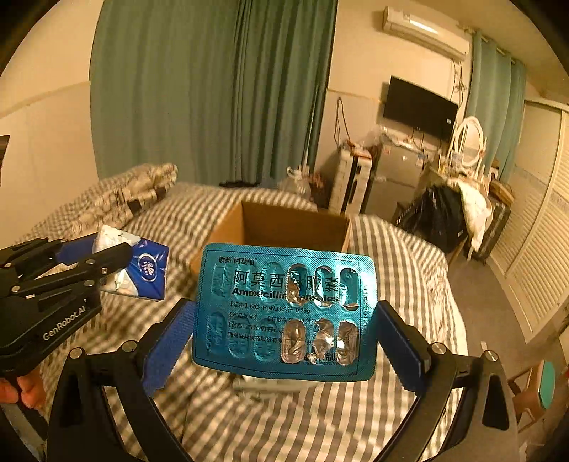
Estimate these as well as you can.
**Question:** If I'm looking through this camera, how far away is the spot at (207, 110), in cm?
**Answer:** 157.0

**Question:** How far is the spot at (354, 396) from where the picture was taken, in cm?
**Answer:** 20.2

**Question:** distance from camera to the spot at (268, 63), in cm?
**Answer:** 166.7

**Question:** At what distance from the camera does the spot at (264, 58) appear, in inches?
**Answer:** 63.9

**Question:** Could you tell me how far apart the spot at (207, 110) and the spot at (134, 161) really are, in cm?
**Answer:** 88.6

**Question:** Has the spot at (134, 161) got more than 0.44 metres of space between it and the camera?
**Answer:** yes

